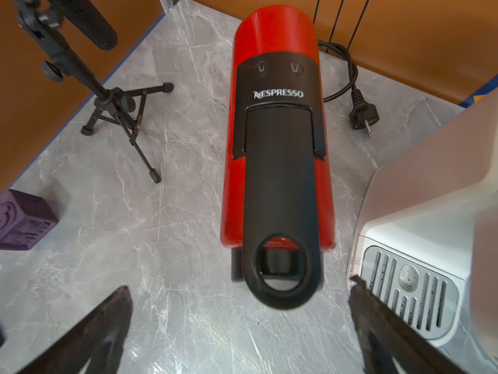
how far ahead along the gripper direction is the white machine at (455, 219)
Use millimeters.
around 80 mm
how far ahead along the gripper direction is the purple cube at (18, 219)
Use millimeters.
around 176 mm
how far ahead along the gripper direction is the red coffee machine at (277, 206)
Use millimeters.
around 40 mm
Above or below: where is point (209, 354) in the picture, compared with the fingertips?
below
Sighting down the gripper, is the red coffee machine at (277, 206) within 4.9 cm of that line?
yes
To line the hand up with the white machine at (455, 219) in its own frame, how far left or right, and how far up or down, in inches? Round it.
7 in to the right; 1 in down
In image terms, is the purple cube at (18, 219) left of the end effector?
yes
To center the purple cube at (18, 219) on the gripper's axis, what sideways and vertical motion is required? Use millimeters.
303 mm to the left; 101 mm down
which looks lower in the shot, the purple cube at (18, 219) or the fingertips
the fingertips
